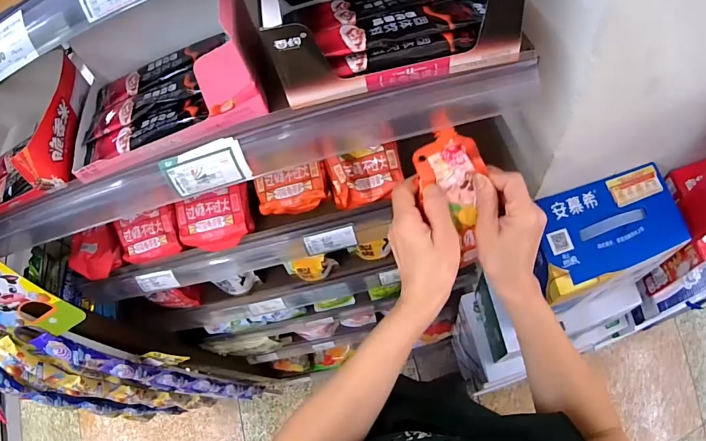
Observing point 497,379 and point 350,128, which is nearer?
point 350,128

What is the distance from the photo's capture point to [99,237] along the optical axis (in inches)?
19.32

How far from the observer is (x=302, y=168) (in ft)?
1.53

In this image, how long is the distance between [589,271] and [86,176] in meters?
0.56

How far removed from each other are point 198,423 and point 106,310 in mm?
1010

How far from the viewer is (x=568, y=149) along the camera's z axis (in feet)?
1.37

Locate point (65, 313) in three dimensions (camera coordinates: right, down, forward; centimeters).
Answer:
(-32.7, 11.4, 39.0)

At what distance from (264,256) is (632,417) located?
1485 mm

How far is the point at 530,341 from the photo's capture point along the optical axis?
0.37 m

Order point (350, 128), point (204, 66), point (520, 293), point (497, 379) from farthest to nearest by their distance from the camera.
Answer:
point (497, 379)
point (350, 128)
point (520, 293)
point (204, 66)

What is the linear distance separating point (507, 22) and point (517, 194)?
156 millimetres

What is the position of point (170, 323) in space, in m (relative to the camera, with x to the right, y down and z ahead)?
(-0.374, 0.219, 0.793)

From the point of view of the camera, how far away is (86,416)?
143.3 centimetres

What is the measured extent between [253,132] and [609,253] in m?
0.46

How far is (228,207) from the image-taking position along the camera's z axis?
462mm

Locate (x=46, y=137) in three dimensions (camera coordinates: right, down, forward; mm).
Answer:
(-273, -66, 294)

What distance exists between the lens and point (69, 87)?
333mm

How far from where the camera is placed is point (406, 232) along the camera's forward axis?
371mm

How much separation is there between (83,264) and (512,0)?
0.57m

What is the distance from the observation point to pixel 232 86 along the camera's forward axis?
280 millimetres

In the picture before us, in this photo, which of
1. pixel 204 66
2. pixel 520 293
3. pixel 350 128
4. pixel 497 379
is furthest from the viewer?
pixel 497 379

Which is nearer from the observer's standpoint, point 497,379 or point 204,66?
point 204,66
